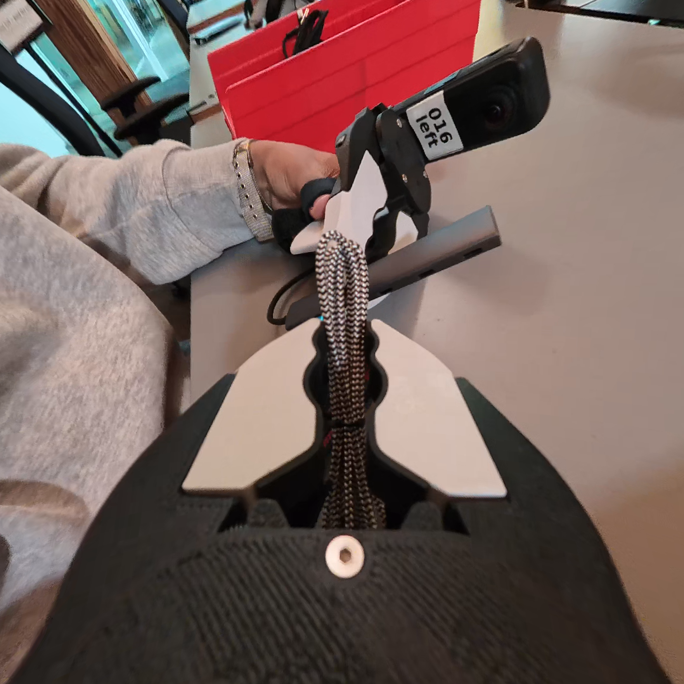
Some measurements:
> Could you check which is nearer to the camera, pixel (306, 575) or pixel (157, 389)?
Pixel (306, 575)
> Quick check: how far is pixel (336, 64) from pixel (253, 287)?
234 mm
> What is the depth value of pixel (253, 287)?
286 mm
> Depth estimate for pixel (41, 568), please.
176 mm
